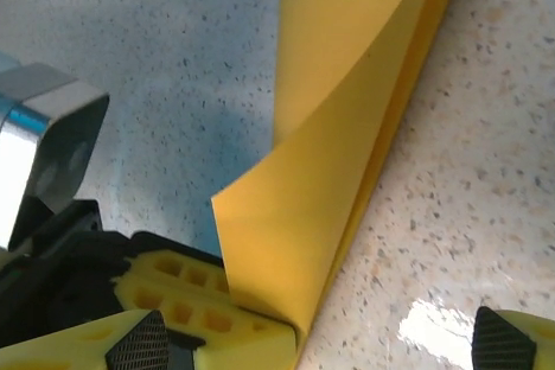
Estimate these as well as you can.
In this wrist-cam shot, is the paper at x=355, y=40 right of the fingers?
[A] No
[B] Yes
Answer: B
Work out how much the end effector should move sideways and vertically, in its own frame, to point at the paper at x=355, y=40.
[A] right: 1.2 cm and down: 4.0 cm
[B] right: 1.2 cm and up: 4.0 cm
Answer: B
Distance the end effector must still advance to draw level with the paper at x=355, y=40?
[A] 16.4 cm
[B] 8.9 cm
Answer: B
